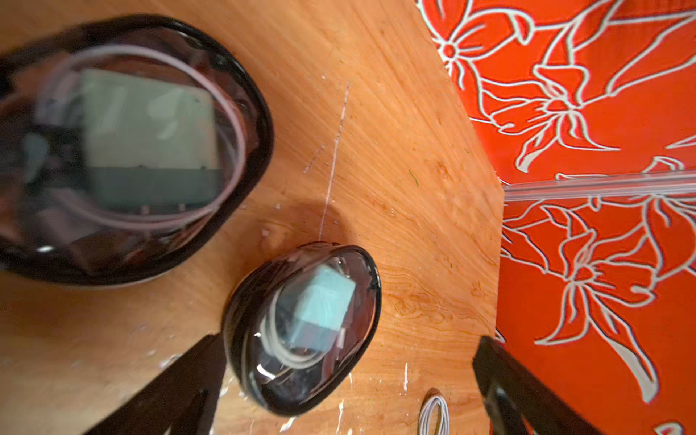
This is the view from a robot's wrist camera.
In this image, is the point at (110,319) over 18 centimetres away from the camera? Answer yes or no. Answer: no
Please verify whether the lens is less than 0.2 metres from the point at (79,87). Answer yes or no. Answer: yes
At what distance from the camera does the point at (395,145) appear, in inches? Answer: ~10.8 inches
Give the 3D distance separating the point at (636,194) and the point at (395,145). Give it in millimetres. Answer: ~650 millimetres
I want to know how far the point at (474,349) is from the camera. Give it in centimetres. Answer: ~44.1 centimetres
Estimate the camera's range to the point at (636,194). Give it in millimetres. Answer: ~546 millimetres
